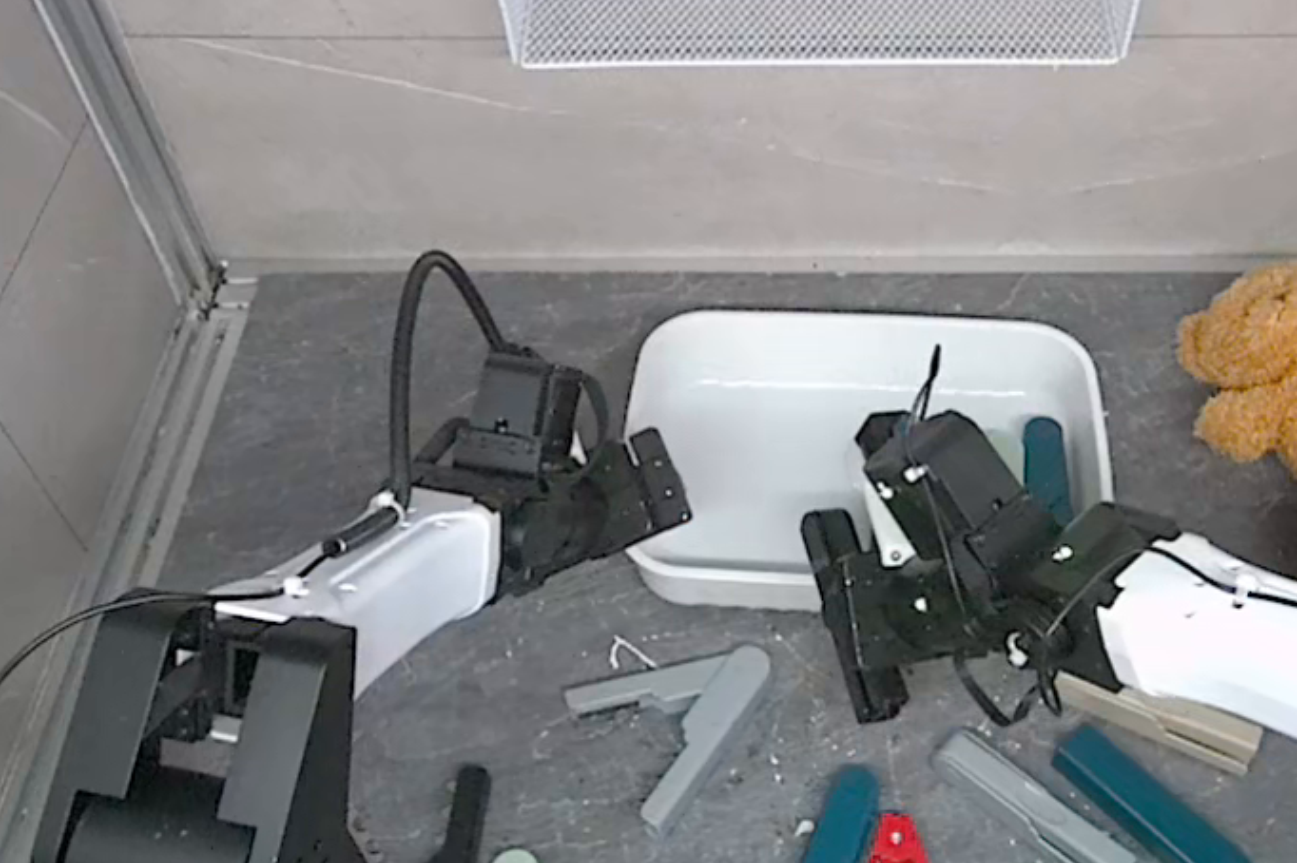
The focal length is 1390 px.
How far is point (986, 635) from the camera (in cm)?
67.5
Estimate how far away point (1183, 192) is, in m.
1.215
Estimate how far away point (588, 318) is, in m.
1.204
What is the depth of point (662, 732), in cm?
95.2
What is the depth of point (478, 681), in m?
0.981
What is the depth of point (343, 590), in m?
0.572
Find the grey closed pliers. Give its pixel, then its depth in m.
(1064, 825), 0.874 m
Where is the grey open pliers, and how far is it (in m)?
(714, 694), 0.948 m
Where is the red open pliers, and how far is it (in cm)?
(896, 844), 87.6 cm
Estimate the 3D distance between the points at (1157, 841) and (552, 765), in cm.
40.1
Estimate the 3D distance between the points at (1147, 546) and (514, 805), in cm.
49.0
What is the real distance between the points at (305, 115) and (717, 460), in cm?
44.6
